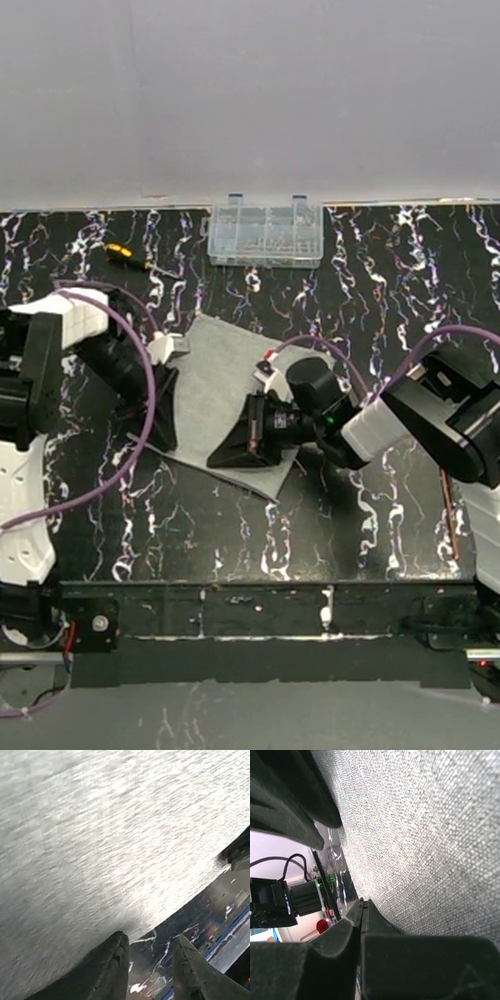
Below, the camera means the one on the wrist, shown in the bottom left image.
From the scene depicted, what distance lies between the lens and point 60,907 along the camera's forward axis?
9.9 centimetres

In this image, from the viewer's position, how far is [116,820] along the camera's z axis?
0.091 meters

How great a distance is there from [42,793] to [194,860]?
94mm

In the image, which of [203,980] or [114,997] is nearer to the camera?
[203,980]

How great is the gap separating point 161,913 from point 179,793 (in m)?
0.076

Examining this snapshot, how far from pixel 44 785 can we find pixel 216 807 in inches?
3.12

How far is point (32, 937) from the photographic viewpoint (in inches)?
3.86

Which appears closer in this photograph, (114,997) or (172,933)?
(114,997)

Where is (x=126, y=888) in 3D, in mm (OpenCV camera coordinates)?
(1, 4, 121)

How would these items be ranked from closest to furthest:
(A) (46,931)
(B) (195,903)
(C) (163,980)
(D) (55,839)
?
1. (D) (55,839)
2. (A) (46,931)
3. (B) (195,903)
4. (C) (163,980)

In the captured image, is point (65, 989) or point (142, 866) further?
point (142, 866)

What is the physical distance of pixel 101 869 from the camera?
0.102m

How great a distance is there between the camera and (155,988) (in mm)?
299

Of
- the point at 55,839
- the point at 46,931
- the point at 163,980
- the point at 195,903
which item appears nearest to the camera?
the point at 55,839

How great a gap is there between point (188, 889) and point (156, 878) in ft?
0.147

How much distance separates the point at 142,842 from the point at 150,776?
2.4cm

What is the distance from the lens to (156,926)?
0.185 meters

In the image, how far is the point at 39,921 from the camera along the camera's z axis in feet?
0.313

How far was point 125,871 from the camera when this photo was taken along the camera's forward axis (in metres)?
0.113

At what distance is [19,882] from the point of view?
0.079 m

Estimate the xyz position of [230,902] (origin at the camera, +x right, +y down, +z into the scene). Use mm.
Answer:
(87, 23, 295)

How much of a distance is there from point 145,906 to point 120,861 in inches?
1.72

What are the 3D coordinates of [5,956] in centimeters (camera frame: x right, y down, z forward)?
(-3.0, 2.1, 9.5)
